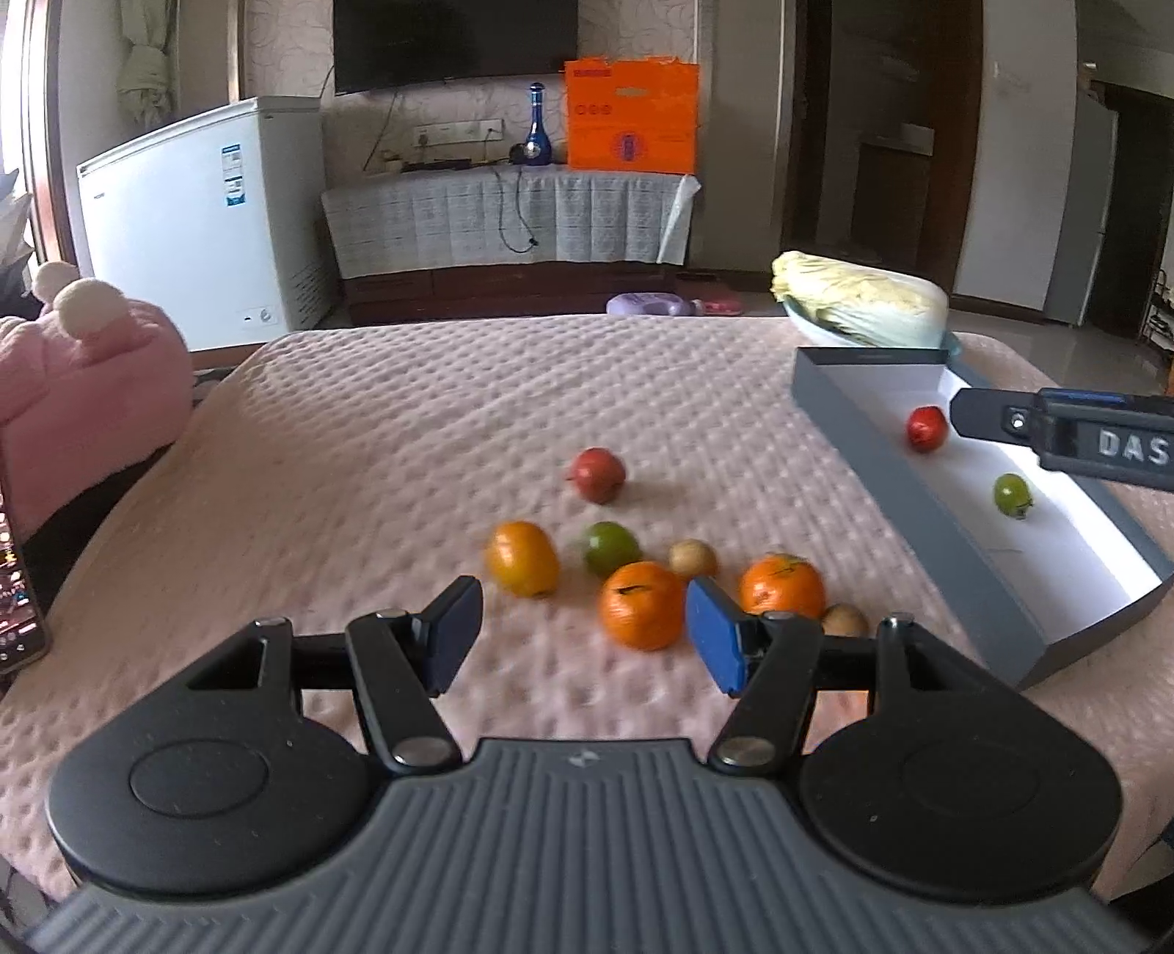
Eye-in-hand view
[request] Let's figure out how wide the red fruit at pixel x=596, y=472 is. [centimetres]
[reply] Around 3.1 centimetres across.
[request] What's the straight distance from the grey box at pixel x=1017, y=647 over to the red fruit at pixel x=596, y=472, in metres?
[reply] It comes to 0.245 metres.
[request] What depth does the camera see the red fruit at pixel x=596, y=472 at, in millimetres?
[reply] Close to 308 millimetres.
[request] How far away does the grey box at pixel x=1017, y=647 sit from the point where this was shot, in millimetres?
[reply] It's roughly 185 millimetres from the lens.
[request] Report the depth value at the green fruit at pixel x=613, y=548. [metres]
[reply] Roughly 0.263 metres from the viewpoint.
